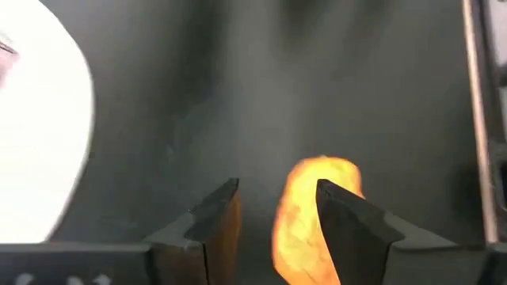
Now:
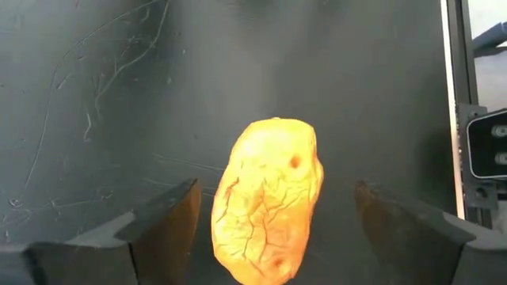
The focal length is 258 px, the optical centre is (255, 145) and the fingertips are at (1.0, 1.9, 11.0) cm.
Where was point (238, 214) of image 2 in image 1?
[297, 235]
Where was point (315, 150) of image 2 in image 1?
[360, 187]
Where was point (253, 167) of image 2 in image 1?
[308, 200]
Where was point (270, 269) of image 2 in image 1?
[322, 281]
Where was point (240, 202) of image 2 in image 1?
[299, 225]
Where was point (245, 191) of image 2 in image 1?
[303, 217]
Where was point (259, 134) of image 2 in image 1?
[311, 171]
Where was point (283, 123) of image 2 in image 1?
[330, 161]
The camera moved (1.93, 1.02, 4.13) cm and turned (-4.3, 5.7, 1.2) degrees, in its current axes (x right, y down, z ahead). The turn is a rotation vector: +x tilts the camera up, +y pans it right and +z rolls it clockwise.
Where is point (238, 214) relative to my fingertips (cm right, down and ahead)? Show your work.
Match in image 1: (297, 235)
Lens distortion: small
Corrected for the turn = (297, 235) rotated by (4.3, -5.7, -1.2) degrees = (272, 212)
Disparity in x = 272 − 238 = 34 px
Pixels from centre = 272 − 255 = 17 px
Depth = (focal length × move right − pixels from centre × move ahead) / disparity = (258 × 1.93 − 17 × 4.13) / 34 = (497.94 − 70.21) / 34 = 427.73 / 34 = 12.6 cm
Right of the camera = (x − centre x) × depth / focal length = (238 − 255) × 12.6 / 258 = -0.8 cm
Down from the camera = (y − centre y) × depth / focal length = (214 − 145) × 12.6 / 258 = 3.4 cm
From the fingertips = (right, down, depth) − fingertips = (-0.8, 3.4, 12.6) − (1.0, 1.9, 11.0) = (-1.8, 1.5, 1.6) cm
Between the fingers? no
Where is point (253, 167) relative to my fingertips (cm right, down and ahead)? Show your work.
Match in image 1: (308, 200)
Lens distortion: small
Corrected for the turn = (308, 200) rotated by (4.3, -5.7, -1.2) degrees = (282, 179)
Disparity in x = 282 − 253 = 29 px
Pixels from centre = 282 − 255 = 27 px
Depth = (focal length × move right − pixels from centre × move ahead) / disparity = (258 × 1.93 − 27 × 4.13) / 29 = (497.94 − 111.51) / 29 = 386.43 / 29 = 13.3 cm
Right of the camera = (x − centre x) × depth / focal length = (253 − 255) × 13.3 / 258 = -0.1 cm
Down from the camera = (y − centre y) × depth / focal length = (167 − 145) × 13.3 / 258 = 1.1 cm
From the fingertips = (right, down, depth) − fingertips = (-0.1, 1.1, 13.3) − (1.0, 1.9, 11.0) = (-1.1, -0.8, 2.3) cm
Between the fingers? no
